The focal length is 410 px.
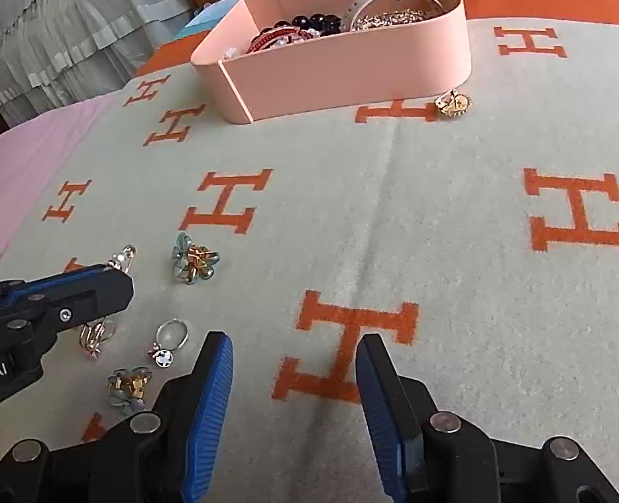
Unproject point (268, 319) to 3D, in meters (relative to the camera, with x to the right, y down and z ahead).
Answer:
(-0.017, 0.027, 0.161)

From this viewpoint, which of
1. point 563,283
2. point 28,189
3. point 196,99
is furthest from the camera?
point 28,189

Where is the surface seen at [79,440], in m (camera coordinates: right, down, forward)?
(-0.107, 0.090, 0.154)

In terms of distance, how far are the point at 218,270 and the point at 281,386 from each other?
68 mm

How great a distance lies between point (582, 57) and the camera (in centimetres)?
19.2

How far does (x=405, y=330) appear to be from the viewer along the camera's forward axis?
0.457 feet

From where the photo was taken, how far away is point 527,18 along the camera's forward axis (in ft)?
0.771

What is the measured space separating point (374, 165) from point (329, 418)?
0.119 m

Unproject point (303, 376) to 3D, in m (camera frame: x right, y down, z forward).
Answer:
(-0.002, 0.045, 0.142)

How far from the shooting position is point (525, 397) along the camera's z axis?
111 mm

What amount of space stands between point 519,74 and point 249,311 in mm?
200

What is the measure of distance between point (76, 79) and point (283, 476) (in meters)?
1.780

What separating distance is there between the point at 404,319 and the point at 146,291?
0.129m

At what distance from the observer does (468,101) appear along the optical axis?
19.2 centimetres

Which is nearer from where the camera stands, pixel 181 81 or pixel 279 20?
pixel 279 20

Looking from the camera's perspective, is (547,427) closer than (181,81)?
Yes

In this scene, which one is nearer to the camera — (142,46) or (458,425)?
(458,425)

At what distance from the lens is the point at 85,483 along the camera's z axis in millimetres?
61

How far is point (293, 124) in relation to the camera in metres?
0.236

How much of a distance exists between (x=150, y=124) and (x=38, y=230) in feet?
0.434

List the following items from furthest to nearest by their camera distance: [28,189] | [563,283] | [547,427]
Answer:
1. [28,189]
2. [563,283]
3. [547,427]

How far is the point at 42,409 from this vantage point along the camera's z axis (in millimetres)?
172

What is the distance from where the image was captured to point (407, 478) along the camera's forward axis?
6.7 cm
